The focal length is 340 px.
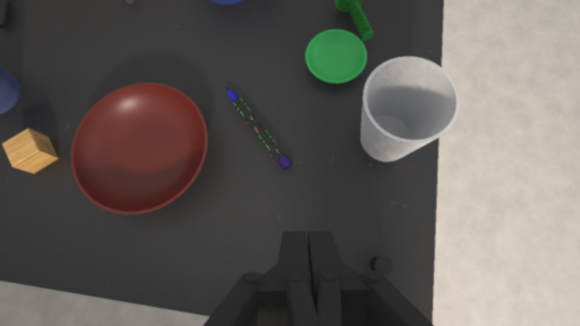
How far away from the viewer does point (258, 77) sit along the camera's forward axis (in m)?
0.440

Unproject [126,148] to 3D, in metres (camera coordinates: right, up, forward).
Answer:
(-0.199, 0.017, 0.418)

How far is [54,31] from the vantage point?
0.475 m

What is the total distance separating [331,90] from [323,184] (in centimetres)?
12.1

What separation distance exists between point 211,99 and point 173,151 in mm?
81

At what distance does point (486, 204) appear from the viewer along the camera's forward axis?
3.612ft

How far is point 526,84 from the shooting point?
1.203 m

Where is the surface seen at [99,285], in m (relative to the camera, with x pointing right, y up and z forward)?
(-0.211, -0.136, 0.381)

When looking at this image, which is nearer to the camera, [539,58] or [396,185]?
[396,185]

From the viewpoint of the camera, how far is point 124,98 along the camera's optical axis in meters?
0.413

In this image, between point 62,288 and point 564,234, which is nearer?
point 62,288

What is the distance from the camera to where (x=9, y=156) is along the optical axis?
391 mm

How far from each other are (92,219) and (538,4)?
1601mm

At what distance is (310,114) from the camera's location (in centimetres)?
42.3

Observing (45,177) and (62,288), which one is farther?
(45,177)

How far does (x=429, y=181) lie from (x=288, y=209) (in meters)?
0.164

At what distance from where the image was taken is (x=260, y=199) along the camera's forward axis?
39.7 centimetres

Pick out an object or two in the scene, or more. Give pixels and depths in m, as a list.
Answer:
- bolt (356, 16): 0.428 m
- marker (260, 130): 0.405 m
- block (30, 151): 0.391 m
- bowl (139, 148): 0.418 m
- cup (406, 107): 0.385 m
